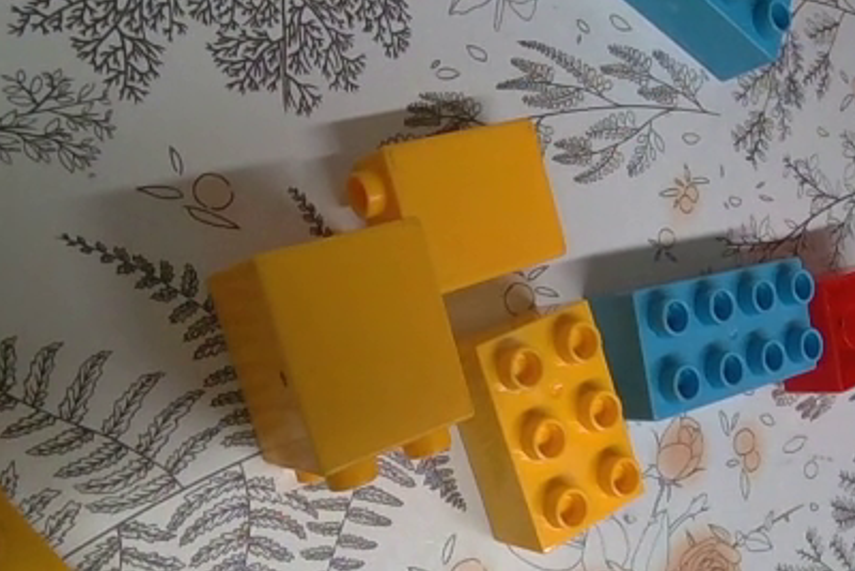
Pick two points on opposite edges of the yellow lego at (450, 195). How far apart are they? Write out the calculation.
Real span ≈ 3.1 cm
Edge pixels: (435, 137), (473, 282)
Span in the image = √((473 − 435)² + (282 − 137)²) = 150 px
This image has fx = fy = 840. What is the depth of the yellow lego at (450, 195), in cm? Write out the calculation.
Depth = focal length × real span ÷ span in the image = 840 × 3.1 ÷ 150 = 17.4 cm
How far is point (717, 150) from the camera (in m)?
0.24
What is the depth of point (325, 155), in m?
0.17
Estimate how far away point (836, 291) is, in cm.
23.3
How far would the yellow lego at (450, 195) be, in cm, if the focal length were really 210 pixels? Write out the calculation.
Depth = focal length × real span ÷ span in the image = 210 × 3.1 ÷ 150 = 4.3 cm
